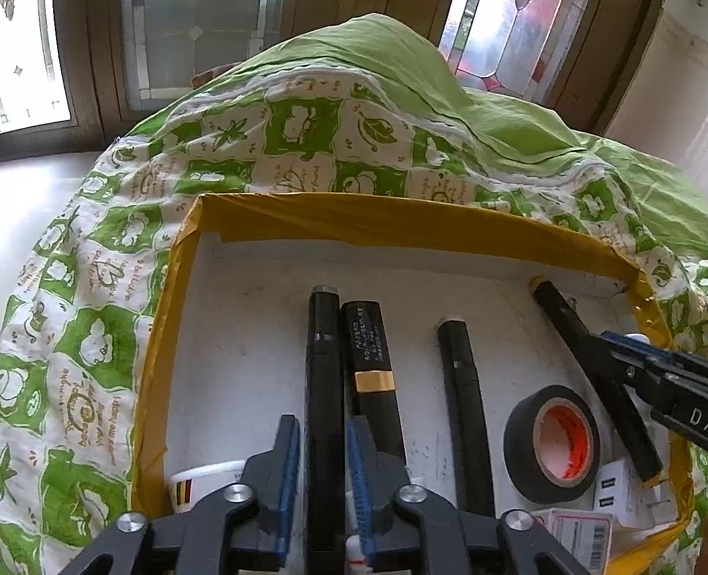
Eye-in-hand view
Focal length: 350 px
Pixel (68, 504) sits 7.8 centimetres from the camera.
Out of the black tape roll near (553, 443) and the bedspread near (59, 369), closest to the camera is the bedspread.
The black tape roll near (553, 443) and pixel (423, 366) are 8.5 centimetres apart.
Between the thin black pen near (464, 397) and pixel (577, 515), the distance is 7.7 centimetres.
